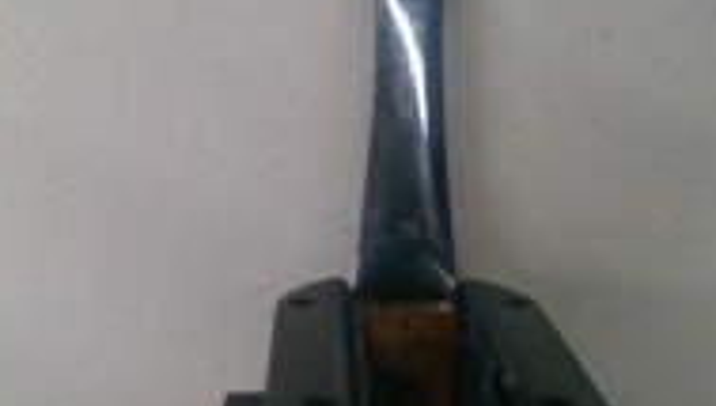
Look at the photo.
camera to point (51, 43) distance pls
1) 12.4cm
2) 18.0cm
1
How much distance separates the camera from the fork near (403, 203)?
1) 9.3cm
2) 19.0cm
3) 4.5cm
1
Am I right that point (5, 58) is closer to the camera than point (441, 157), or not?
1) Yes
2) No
2
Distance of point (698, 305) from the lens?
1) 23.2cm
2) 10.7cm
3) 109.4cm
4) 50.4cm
2
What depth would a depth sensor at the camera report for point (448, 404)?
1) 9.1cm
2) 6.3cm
1
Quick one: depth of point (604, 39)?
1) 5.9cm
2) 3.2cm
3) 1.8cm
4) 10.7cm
4
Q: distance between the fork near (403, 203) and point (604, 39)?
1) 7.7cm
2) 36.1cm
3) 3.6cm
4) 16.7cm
3
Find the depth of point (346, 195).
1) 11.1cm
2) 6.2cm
1
